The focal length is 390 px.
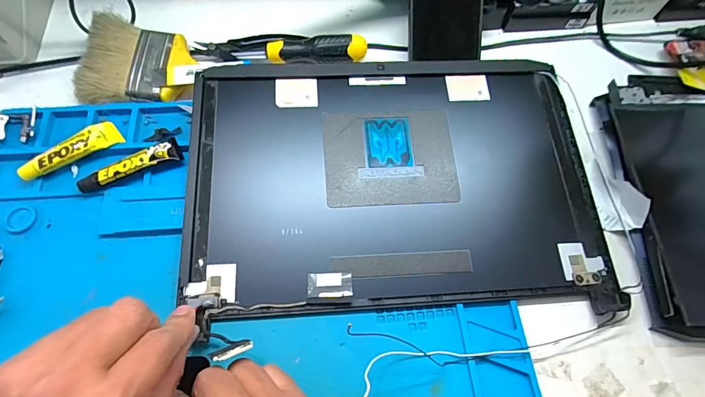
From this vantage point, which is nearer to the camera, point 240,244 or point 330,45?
point 240,244

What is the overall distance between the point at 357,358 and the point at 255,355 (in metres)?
0.079

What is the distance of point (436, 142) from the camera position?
0.374 metres

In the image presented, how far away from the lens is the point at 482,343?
308 millimetres

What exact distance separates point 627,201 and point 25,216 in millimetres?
533

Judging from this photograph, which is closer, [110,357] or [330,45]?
[110,357]

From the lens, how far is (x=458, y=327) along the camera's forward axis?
0.315m

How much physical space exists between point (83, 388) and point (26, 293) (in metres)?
0.186

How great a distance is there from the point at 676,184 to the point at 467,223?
39.6cm

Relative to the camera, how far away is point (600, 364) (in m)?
0.313

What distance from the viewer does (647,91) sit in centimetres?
40.4

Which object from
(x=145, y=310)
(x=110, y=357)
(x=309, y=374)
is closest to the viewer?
(x=110, y=357)

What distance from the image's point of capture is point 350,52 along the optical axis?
16.27 inches

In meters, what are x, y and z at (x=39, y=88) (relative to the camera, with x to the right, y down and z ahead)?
(-0.320, -0.112, 0.397)

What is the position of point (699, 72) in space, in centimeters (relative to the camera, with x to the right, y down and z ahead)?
(37.5, -13.6, 41.9)

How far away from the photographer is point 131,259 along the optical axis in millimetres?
325

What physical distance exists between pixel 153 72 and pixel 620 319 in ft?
1.567

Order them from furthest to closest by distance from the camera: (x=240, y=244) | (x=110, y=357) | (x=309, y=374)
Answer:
(x=240, y=244) > (x=309, y=374) > (x=110, y=357)

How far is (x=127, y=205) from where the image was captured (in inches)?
13.41

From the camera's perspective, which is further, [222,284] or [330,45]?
[330,45]

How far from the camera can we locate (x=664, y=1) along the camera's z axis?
1.564ft

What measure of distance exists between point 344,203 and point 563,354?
0.217 m

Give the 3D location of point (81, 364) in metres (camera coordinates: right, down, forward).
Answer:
(-0.132, 0.081, 0.189)
